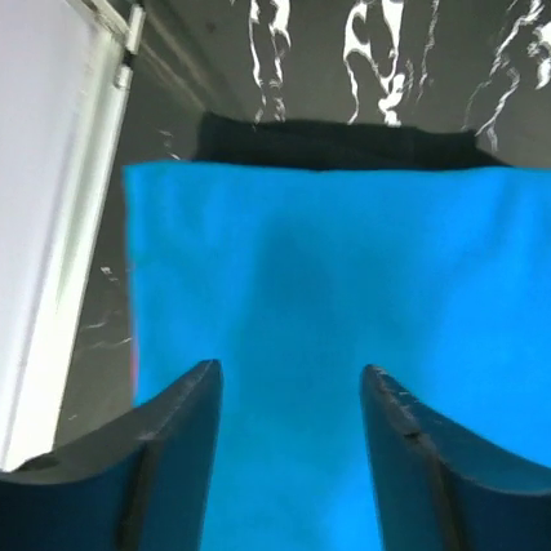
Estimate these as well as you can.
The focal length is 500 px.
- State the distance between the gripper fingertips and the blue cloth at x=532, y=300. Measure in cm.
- About 9.4 centimeters.
